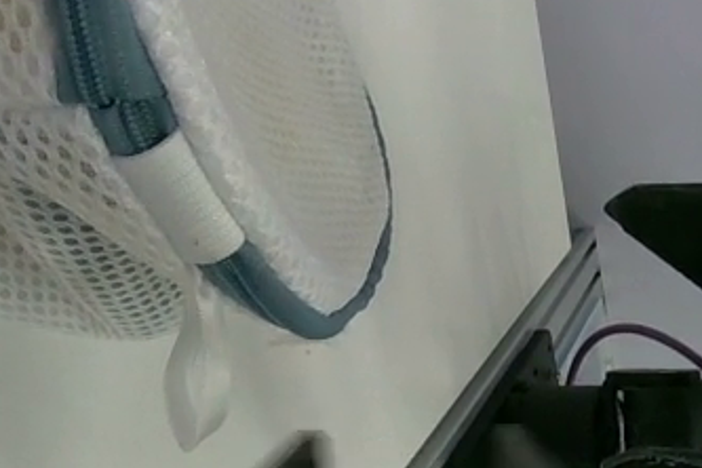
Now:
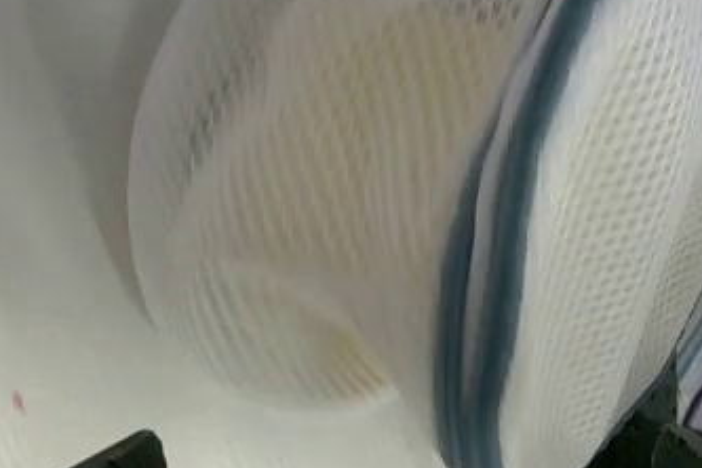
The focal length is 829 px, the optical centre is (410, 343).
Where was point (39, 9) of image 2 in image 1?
out of view
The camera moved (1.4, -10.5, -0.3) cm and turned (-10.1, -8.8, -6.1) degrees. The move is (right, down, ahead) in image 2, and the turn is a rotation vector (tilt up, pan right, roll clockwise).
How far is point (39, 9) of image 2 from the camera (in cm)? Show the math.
Same point in image 1: out of view, so can't triangulate
Depth by eye ≈ 19.3 cm
